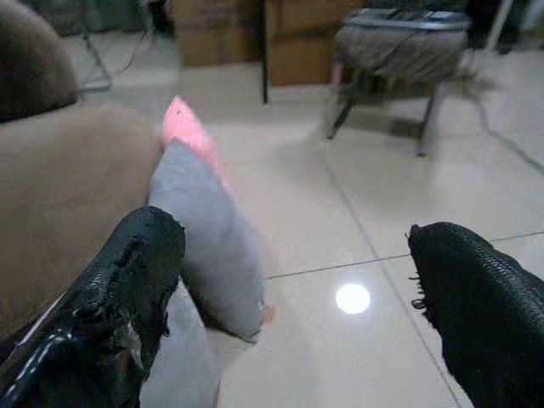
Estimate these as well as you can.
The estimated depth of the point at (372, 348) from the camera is seven hundred forty-five millimetres.
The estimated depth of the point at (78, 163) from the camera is five hundred ninety-six millimetres.
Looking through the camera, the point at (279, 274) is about eight hundred ninety-eight millimetres away.
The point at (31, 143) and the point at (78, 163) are one hundred thirty-two millimetres apart.
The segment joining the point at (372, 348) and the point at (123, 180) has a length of six hundred nine millimetres.
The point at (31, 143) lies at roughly six hundred forty-five millimetres from the camera.
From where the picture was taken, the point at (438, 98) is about one thousand one hundred fifty-one millimetres away.
